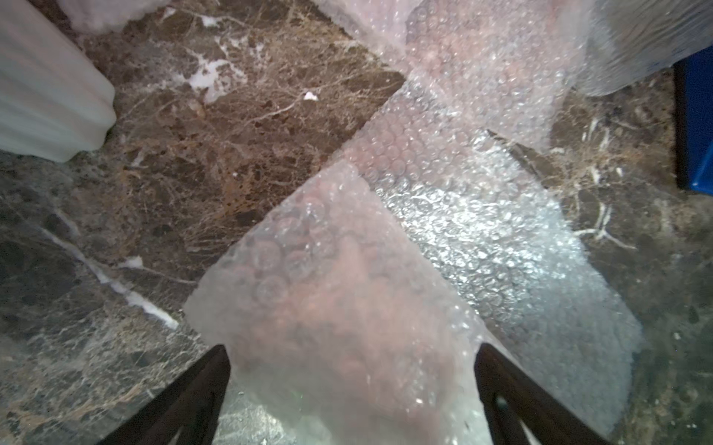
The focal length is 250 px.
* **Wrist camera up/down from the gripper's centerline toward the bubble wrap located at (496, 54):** Up
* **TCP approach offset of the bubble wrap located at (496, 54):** 17.5 centimeters
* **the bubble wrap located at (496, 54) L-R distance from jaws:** Right: 12.0 centimeters
